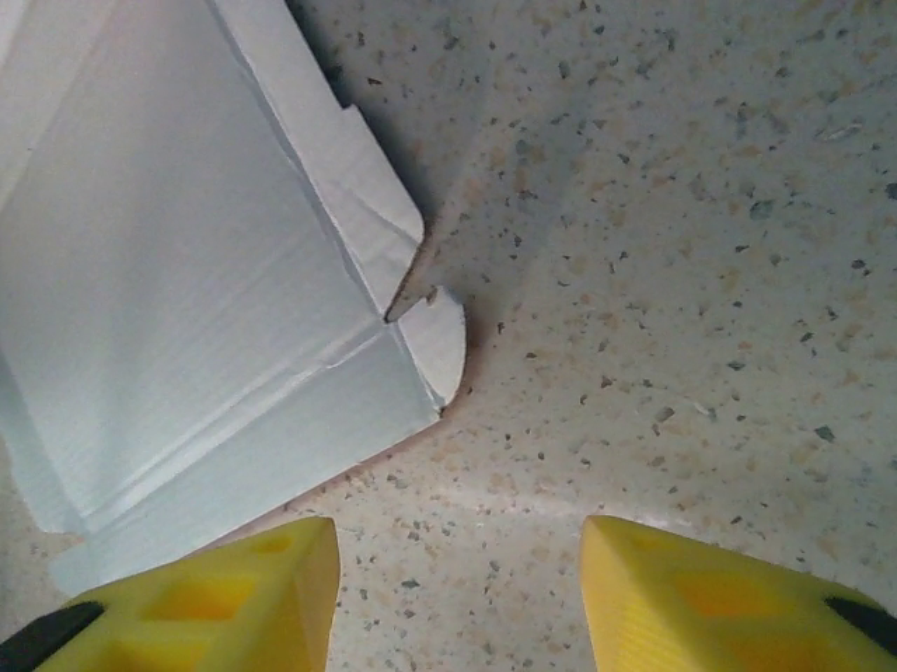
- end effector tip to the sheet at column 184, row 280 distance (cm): 12.7
